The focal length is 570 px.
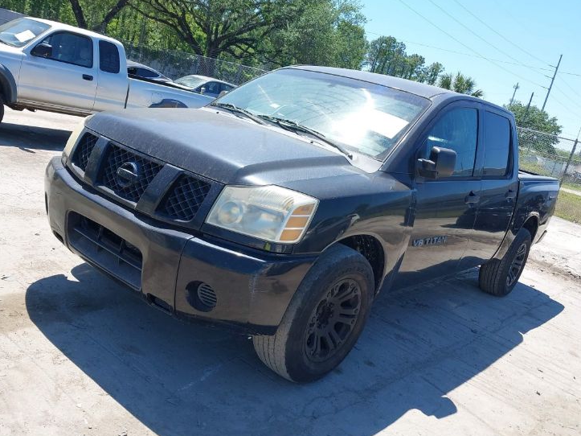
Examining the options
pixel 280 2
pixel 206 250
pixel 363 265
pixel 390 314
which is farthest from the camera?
pixel 280 2

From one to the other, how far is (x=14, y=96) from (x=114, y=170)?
5995 mm

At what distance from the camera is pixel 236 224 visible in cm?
290

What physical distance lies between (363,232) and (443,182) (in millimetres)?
1129

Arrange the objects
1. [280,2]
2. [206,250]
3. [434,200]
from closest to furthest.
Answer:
[206,250] < [434,200] < [280,2]

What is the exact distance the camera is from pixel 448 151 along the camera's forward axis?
3.76m

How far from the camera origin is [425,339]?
4.67 meters

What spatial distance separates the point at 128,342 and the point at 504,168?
3.72 m

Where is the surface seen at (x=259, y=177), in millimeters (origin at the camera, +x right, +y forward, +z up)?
(-165, 2994, 214)

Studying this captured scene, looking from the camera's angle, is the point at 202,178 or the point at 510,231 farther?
the point at 510,231

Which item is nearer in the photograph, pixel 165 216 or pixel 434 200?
pixel 165 216

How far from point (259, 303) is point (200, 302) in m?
0.32

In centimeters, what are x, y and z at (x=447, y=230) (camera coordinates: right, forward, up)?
(122, 438, -10)

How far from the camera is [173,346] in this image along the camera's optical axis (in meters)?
3.59

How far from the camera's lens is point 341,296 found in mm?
3458

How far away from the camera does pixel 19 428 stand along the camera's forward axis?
2.59m

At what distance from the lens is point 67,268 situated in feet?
14.5

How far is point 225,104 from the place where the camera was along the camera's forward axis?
4.50 meters

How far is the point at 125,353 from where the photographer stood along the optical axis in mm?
3398

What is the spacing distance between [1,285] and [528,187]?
4.91 metres

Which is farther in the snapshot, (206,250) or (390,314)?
(390,314)

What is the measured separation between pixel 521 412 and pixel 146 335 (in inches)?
103

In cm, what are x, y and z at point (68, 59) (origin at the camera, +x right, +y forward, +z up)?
(-359, 924, 256)
